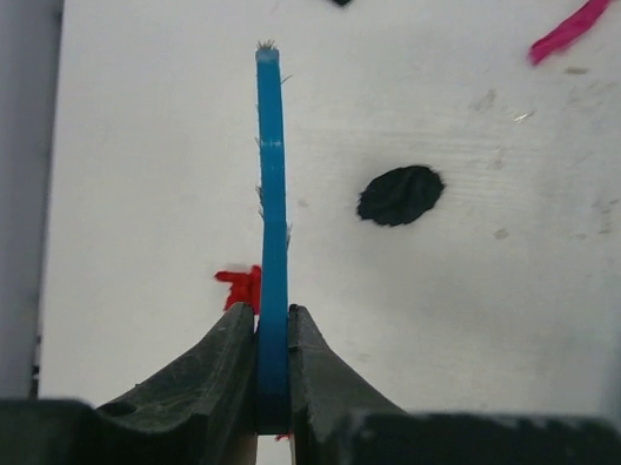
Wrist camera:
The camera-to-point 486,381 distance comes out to 34.6 centimetres.
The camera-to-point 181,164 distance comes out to 40.2 centimetres.
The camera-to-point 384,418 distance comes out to 3.3 centimetres.
